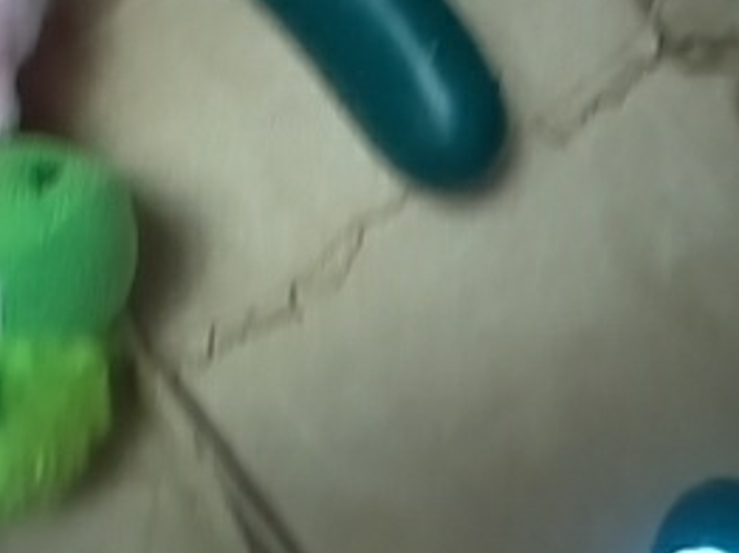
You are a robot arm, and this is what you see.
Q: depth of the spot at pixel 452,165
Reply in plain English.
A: Seen from the camera, the spot at pixel 452,165 lies at a depth of 15.2 cm.
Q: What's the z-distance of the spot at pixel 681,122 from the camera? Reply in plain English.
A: Relative to the camera, the spot at pixel 681,122 sits at a depth of 16.7 cm.
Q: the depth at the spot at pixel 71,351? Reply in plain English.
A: The z-distance from the camera to the spot at pixel 71,351 is 14.7 cm.
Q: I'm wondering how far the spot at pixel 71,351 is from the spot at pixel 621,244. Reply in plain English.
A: In the real scene, the spot at pixel 621,244 and the spot at pixel 71,351 are separated by 9.6 cm, point to point.
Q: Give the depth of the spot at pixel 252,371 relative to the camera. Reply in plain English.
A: Measured from the camera, the spot at pixel 252,371 is 17.2 cm away.
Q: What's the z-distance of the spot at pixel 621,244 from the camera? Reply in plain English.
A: The depth at the spot at pixel 621,244 is 16.8 cm.
